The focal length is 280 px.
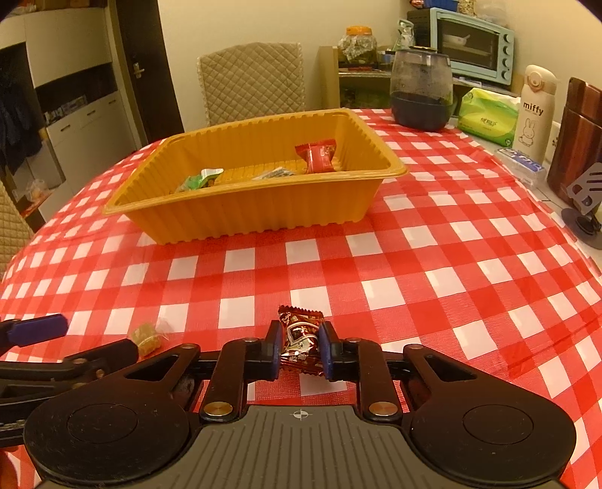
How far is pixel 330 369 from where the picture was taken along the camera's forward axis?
0.093 meters

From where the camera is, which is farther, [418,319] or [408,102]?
[408,102]

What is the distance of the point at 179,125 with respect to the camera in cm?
264.5

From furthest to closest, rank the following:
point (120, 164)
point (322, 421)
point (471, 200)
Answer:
1. point (120, 164)
2. point (471, 200)
3. point (322, 421)

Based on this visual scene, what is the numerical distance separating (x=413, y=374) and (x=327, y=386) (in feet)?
0.299

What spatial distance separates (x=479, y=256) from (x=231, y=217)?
0.228 metres

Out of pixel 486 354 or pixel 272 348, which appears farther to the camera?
pixel 486 354

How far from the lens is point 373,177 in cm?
20.4

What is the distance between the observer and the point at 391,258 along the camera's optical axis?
0.752 ft

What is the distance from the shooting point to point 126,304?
0.214 m

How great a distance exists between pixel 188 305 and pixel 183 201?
8.6 centimetres

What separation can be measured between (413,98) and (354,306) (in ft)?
1.406

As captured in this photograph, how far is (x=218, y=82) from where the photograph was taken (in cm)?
94.4

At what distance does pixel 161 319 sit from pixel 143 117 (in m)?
3.327

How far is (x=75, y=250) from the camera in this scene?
11.17 inches

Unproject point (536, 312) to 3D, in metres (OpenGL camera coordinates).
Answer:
(0.194, -0.043, -0.167)

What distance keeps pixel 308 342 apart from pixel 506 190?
0.338 m

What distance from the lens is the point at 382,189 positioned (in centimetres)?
30.3

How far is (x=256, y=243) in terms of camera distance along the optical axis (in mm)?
256

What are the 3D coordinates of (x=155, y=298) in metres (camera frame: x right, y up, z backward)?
(-0.126, -0.033, -0.219)

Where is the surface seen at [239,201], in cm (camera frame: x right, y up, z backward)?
(-5.1, 4.8, -22.5)

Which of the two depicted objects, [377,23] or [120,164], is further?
[377,23]

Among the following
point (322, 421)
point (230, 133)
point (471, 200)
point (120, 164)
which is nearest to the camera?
point (322, 421)
